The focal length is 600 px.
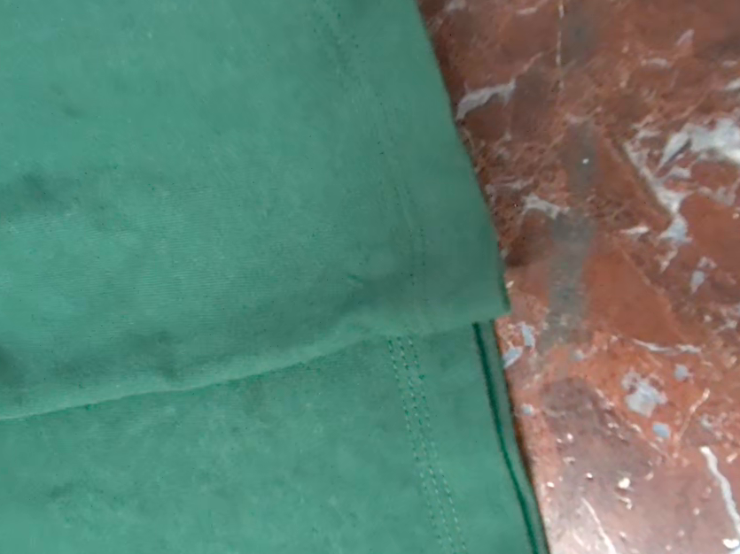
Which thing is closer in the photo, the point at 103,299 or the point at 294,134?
the point at 294,134

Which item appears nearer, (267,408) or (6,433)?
(267,408)

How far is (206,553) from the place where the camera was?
0.188 m

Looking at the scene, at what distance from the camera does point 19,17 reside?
0.562ft

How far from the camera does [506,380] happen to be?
149 millimetres

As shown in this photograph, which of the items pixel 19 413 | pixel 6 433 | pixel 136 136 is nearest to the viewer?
pixel 136 136

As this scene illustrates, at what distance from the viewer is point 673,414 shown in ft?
0.443

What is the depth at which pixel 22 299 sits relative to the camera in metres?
0.195

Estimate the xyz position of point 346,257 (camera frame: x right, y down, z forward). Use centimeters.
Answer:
(-0.6, -0.5, 15.5)

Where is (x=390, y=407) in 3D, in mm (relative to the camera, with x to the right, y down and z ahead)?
(5, 32, 159)

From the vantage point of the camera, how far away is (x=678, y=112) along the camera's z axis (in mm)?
128

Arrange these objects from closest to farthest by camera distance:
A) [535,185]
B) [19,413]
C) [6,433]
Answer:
[535,185] < [19,413] < [6,433]

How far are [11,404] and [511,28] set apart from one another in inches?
7.27

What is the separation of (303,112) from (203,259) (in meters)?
0.050

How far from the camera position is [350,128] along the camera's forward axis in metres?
0.148

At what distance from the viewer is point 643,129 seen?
0.430ft

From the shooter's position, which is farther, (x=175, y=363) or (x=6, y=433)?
(x=6, y=433)

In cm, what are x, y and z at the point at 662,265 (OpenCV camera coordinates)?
(6.4, -0.2, 13.3)

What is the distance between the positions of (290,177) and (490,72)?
5.6 cm

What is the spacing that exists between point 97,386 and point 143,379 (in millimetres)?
18

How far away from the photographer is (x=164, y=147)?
169 mm
